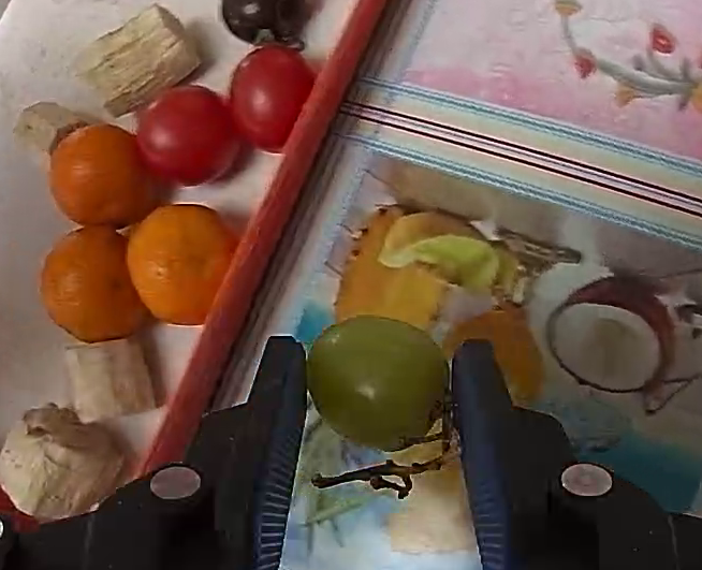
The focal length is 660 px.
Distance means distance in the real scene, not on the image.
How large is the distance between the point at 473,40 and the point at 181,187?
0.107 meters

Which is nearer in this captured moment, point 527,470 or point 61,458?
point 527,470

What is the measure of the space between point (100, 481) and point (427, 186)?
0.136 meters

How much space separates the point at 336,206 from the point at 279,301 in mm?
34

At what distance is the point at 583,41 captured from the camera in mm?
179

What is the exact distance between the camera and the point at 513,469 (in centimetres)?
8.6

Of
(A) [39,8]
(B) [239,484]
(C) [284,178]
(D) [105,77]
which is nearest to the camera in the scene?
(B) [239,484]

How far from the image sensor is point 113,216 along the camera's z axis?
0.198 m

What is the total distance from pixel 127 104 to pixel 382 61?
0.090m

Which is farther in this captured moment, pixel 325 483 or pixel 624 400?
pixel 325 483

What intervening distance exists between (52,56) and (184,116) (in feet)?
0.360

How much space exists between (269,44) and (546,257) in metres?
0.104

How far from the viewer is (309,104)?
17.7cm

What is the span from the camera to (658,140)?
16.5cm

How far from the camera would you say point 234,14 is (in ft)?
0.651

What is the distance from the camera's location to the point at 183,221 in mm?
183

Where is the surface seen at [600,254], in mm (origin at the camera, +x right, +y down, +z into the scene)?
(66, -7, 166)

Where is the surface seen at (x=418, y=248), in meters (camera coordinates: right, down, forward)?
(0.019, -0.010, 0.188)

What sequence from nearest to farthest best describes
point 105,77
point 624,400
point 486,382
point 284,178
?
1. point 486,382
2. point 624,400
3. point 284,178
4. point 105,77

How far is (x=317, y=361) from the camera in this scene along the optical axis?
0.409 feet

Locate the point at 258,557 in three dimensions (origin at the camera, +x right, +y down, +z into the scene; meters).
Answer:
(-0.011, 0.034, 0.076)

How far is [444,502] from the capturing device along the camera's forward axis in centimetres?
17.0

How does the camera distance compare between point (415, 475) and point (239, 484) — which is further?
point (415, 475)
